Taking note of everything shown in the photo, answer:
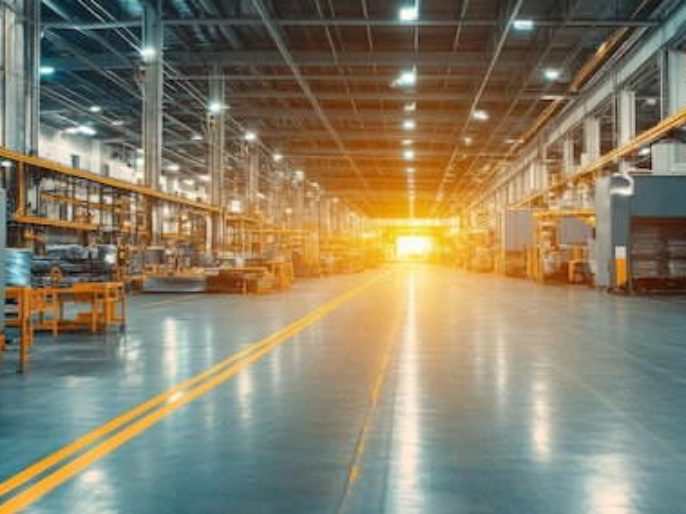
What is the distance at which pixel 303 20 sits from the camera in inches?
842

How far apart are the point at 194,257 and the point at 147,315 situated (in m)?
12.6

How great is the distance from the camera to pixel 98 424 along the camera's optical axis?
16.5 feet

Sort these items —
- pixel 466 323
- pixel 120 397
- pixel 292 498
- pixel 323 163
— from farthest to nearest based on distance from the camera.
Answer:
pixel 323 163 > pixel 466 323 > pixel 120 397 > pixel 292 498

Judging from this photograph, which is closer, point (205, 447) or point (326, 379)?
point (205, 447)

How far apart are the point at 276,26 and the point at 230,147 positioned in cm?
2079

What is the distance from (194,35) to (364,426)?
24.1 meters

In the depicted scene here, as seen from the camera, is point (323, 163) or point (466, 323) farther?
point (323, 163)

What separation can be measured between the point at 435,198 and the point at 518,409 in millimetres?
73262

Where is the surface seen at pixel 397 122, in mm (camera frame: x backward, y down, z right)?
(-35911, -7641, 3137)

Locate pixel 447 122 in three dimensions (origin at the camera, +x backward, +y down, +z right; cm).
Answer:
(-3505, -752, 590)

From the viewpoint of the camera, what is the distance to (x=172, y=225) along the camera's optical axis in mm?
33852

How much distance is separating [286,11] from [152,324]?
14.5 metres

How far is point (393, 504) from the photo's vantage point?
322 centimetres

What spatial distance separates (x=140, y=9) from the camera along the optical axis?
23.9 m

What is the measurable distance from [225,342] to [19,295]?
274cm

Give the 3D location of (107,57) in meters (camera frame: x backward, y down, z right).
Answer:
(-26.27, -7.91, -9.20)

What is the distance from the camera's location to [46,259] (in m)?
13.0

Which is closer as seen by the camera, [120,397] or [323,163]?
[120,397]

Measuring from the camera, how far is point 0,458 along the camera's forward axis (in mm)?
4232

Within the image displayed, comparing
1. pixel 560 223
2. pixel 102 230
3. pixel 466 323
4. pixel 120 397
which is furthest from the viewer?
pixel 560 223

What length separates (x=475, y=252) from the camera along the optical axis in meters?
48.7

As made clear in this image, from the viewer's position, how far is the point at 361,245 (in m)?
59.4
